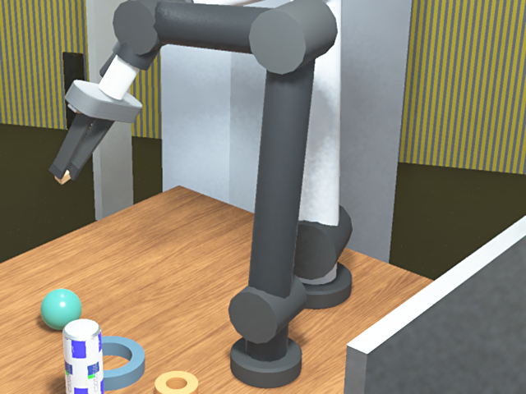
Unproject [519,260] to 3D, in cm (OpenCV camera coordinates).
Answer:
(26.0, 6.5, 105.4)

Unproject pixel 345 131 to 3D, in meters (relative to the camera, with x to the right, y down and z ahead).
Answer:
(0.239, -0.189, 3.012)

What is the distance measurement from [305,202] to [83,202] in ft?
8.344

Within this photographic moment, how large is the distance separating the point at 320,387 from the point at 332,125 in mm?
417

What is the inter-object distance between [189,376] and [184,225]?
21.58 inches

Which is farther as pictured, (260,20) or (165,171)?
(165,171)

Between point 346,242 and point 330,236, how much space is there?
8.2 centimetres

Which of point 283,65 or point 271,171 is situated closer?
point 283,65

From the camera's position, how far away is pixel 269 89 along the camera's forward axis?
1.387 metres

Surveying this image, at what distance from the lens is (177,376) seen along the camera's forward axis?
1551mm

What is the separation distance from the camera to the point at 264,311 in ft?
4.946

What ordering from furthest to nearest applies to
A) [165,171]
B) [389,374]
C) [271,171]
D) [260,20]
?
[165,171] → [271,171] → [260,20] → [389,374]

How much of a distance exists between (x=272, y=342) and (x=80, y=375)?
0.289 metres

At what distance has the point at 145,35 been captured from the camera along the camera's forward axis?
1568 mm

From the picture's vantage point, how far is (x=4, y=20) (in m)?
4.699

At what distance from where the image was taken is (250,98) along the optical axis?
2.607m

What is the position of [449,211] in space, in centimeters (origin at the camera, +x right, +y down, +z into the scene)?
(74.8, 5.8, 415.9)

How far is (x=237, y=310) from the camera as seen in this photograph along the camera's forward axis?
60.35 inches

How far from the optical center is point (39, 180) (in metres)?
4.328

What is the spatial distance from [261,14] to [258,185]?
0.252 meters

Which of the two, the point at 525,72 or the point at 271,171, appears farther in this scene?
the point at 525,72

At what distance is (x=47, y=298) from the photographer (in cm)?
166.9

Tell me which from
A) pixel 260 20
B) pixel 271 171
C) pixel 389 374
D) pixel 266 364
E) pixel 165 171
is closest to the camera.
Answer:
pixel 389 374
